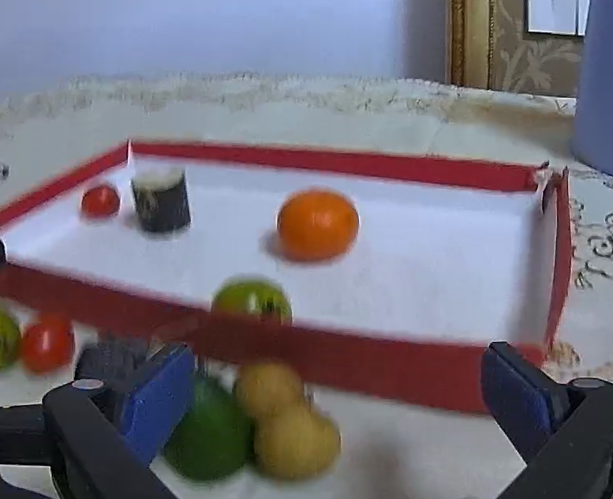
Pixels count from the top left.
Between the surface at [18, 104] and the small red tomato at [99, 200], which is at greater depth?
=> My answer is the surface at [18, 104].
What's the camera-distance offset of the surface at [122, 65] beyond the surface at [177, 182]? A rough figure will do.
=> The gap is 0.79 metres.
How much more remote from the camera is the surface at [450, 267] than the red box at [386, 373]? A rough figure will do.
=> Looks like 0.10 metres.
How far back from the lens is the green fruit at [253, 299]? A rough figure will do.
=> Somewhere near 0.24 metres.
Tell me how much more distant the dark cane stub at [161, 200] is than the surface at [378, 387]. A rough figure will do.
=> About 0.13 metres.
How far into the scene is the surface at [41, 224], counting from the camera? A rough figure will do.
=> Around 0.37 metres.
